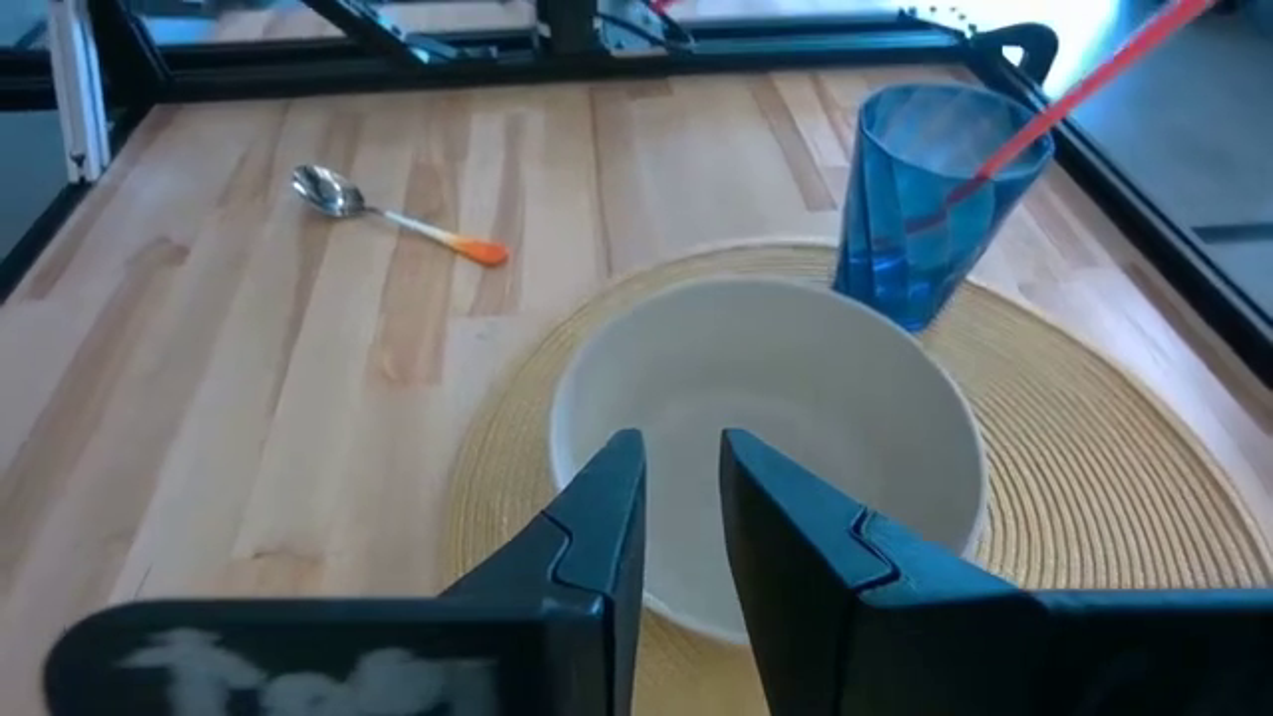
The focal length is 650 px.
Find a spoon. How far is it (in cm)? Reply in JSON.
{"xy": [321, 185], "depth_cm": 43.8}
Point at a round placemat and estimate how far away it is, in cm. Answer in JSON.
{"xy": [1120, 514], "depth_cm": 29.8}
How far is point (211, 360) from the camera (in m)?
0.363
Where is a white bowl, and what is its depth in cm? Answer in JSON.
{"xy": [758, 355], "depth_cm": 32.5}
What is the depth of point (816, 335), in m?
0.311
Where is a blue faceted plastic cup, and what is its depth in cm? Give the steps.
Position in the image: (935, 128)
Edge pixels: (856, 145), (990, 241)
Size in the image = sqrt((990 - 856)^2 + (241 - 145)^2) = 165 px
Real size: about 8.1 cm
Distance from the camera = focal length * real size / size in the image = 650 * 8.1 / 165 = 31.9 cm
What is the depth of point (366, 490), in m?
0.311
